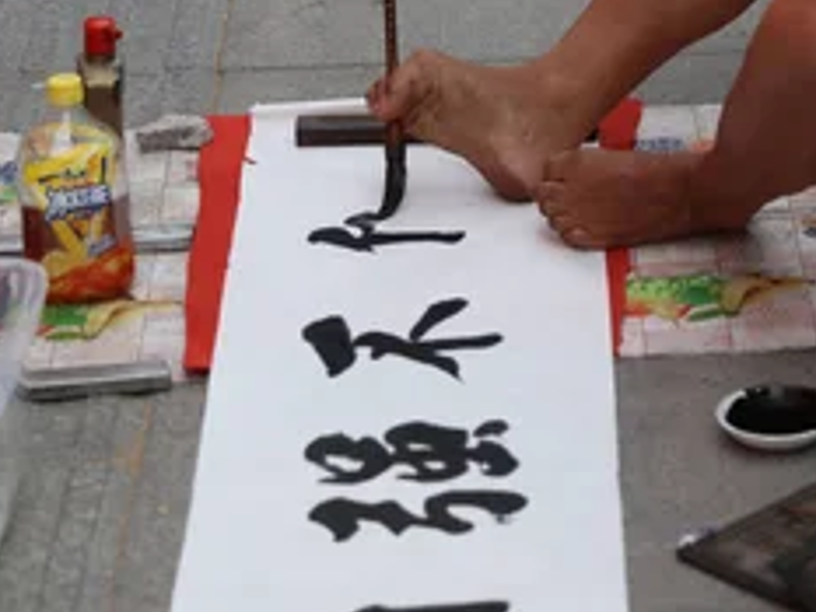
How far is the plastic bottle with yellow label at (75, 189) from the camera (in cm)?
359.4
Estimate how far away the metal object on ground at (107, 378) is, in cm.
345.9
